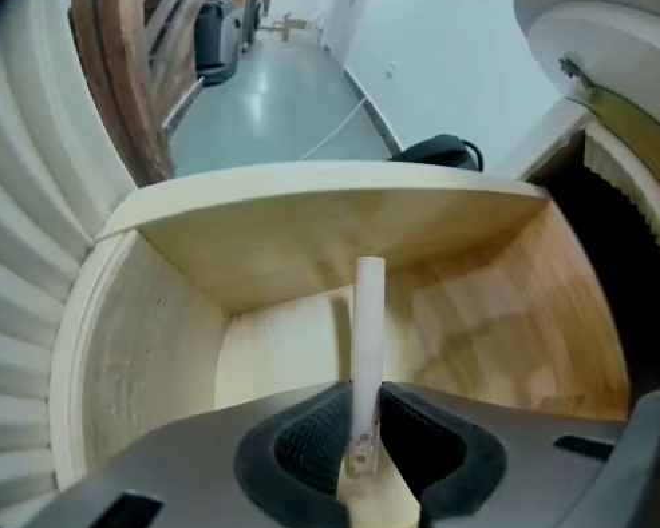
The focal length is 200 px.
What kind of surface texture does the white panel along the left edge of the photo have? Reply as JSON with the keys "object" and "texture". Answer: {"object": "white panel", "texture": "ridged"}
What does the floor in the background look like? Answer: Smooth, shiny and grey
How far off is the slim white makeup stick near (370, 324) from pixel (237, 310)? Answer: 8.6 cm
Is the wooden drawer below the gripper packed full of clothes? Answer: No, it isn't.
